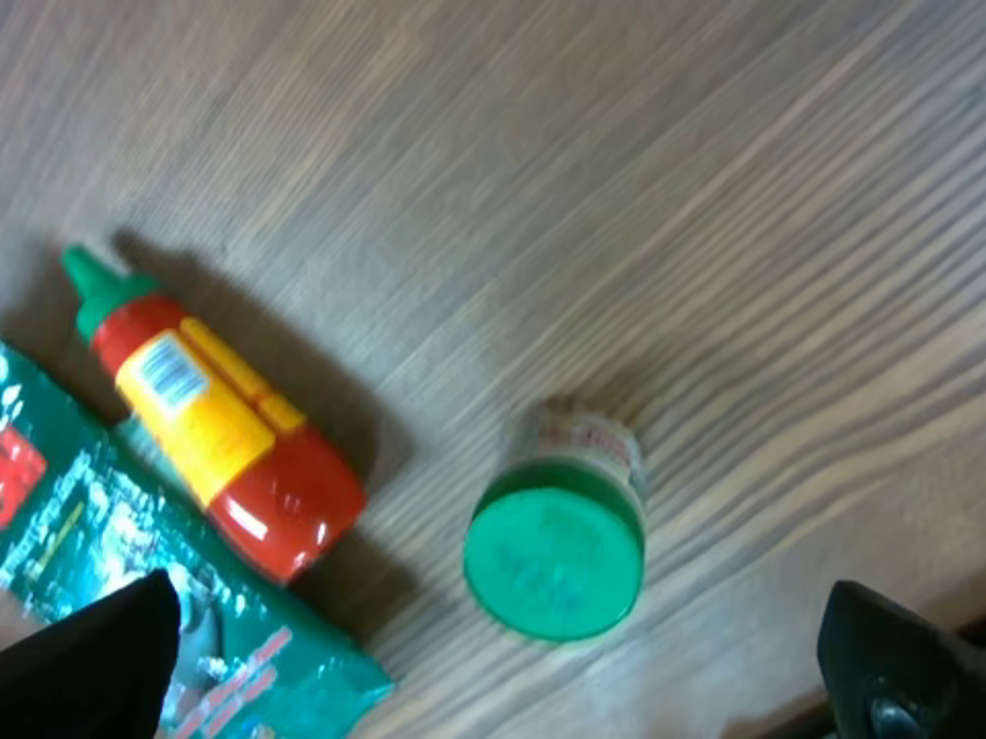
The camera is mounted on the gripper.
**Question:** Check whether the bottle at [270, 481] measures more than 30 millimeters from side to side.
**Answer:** yes

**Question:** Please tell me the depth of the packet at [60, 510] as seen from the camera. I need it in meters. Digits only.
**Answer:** 0.329

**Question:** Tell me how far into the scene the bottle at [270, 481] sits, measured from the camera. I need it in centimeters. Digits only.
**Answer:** 28.7

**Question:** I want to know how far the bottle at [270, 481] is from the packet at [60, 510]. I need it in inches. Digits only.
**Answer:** 5.1

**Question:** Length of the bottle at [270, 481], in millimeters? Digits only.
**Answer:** 184

